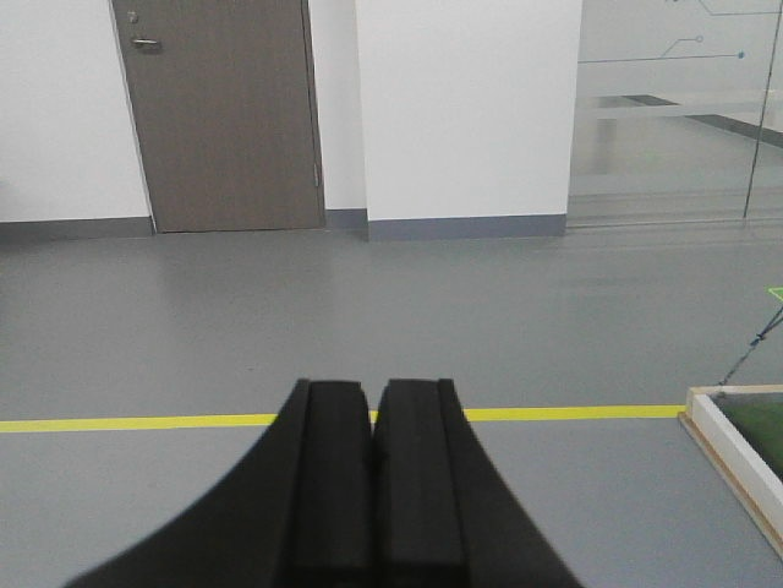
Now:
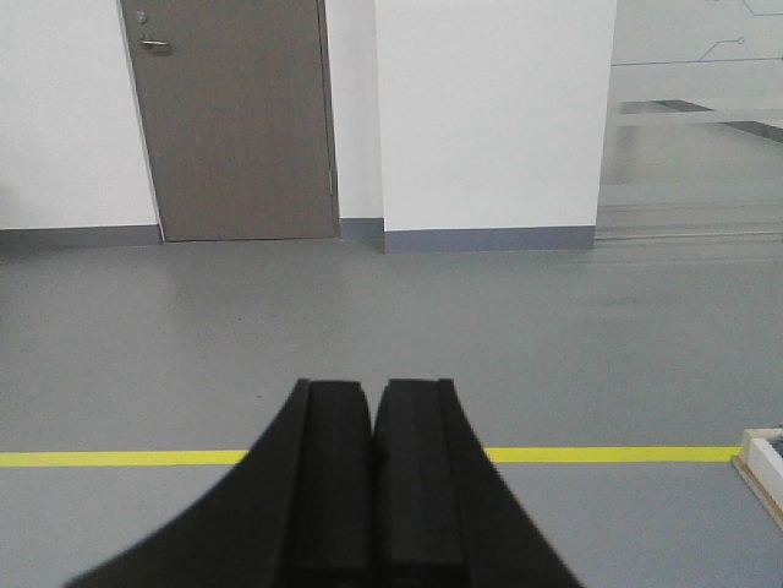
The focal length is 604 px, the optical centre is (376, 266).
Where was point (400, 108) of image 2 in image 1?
[382, 103]
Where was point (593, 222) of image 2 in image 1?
[564, 211]
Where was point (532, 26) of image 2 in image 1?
[505, 25]
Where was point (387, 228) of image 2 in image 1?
[370, 218]
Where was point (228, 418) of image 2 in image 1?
[222, 389]
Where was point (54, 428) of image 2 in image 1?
[59, 400]
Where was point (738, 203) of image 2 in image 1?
[701, 192]
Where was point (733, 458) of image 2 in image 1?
[680, 414]
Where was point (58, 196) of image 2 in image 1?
[52, 190]
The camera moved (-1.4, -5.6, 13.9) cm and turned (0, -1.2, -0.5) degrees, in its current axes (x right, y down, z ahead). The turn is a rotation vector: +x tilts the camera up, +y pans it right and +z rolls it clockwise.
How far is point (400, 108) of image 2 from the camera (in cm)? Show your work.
Same point in image 1: (382, 103)
Lens distortion: small
Without the rotation = (382, 103) rotated by (0, 1.2, 0.5) degrees = (396, 103)
Shift in y = 103 - 108 = -5 px, too small to triangulate
Depth by eye ≈ 257.9 cm
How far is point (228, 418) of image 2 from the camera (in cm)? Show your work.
Same point in image 1: (222, 389)
Lens distortion: small
Without the rotation = (222, 389) rotated by (0, 1.2, 0.5) degrees = (234, 387)
Shift in y = 387 - 418 = -31 px
Pixels from centre = 387 - 266 = 121 px
Depth = (focal length * move down - pixels from centre * move ahead) / shift = (604 * (-5.6) - 121 * 13.9) / (-31) = (-3382.4 - 1681.9) / (-31) = -5064.3 / (-31) = 163.4 cm
